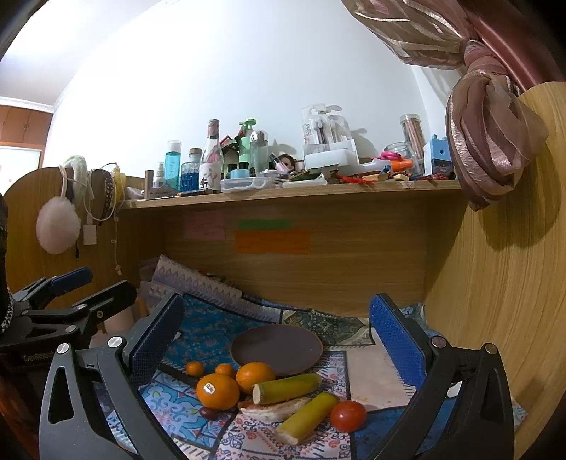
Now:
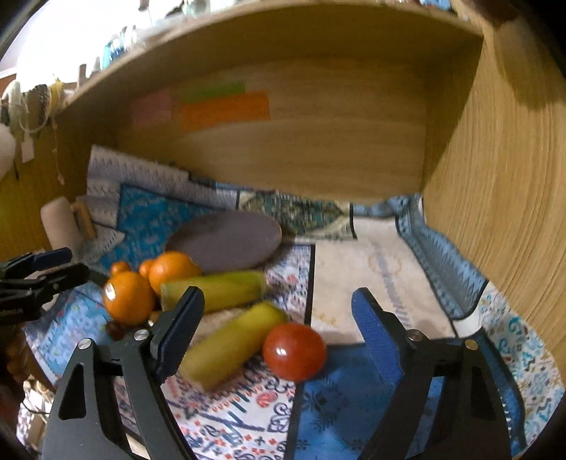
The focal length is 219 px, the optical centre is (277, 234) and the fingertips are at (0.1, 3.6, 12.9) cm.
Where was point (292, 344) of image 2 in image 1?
[349, 411]
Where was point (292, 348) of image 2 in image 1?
[349, 413]
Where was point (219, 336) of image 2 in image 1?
[302, 413]
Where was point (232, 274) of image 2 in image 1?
[300, 376]
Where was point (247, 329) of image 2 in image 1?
[317, 407]
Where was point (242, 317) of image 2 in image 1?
[313, 400]
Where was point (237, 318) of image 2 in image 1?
[310, 401]
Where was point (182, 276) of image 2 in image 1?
[266, 378]
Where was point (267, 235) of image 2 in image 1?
[310, 345]
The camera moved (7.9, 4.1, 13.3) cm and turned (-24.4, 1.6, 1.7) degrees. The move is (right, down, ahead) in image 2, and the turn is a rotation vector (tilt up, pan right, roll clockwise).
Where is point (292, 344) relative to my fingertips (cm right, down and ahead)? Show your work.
Same point in image 1: (349, 411)
Lens distortion: too large to triangulate
Depth ~ 13.9 cm
Right of the camera ~ 1.0 cm
Down from the camera ~ 7.7 cm
Offset = (right, down, depth) - fingertips = (1.0, 7.7, 13.9) - (0.1, 3.6, 12.9) = (0.9, 4.1, 1.0) cm
Between the fingers? no
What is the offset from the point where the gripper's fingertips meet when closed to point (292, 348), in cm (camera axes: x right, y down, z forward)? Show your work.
Same point in image 1: (349, 413)
Lens distortion: too large to triangulate
Depth ~ 13.7 cm
Right of the camera ~ 1.0 cm
Down from the camera ~ 7.9 cm
Offset = (right, down, depth) - fingertips = (1.0, 7.9, 13.7) - (0.1, 3.6, 12.9) = (0.9, 4.3, 0.8) cm
Between the fingers? no
